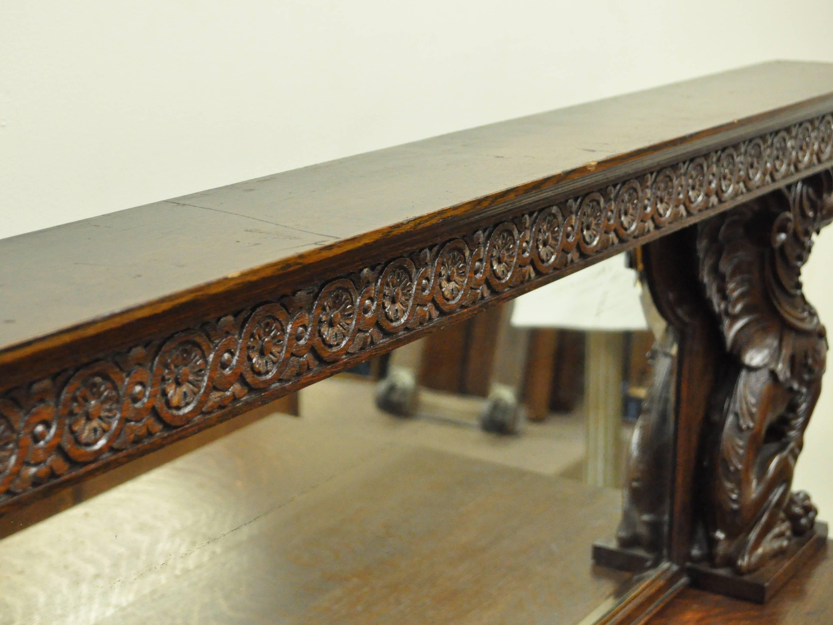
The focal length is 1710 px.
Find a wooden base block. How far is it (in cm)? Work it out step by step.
Location: (764, 575)
Endpoints: (691, 585), (825, 544)
Apparent span = sqrt((825 - 691)^2 + (585 - 544)^2) = 140 px
Actual span: about 11.0 cm
Distance from the camera = focal length * actual span / apparent span = 1710 * 11.0 / 140 = 134.4 cm
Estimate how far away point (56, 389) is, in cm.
79.6
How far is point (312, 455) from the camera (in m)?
1.148
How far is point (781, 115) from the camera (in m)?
1.204
